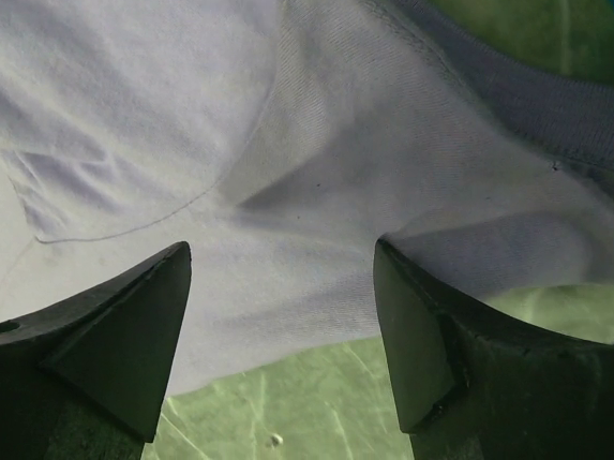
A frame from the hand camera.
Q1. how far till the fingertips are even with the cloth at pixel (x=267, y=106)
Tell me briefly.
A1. Approx. 32 millimeters.

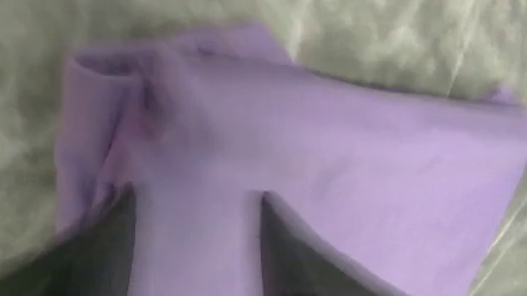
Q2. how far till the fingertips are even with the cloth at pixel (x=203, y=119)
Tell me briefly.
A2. Approx. 46 millimeters.

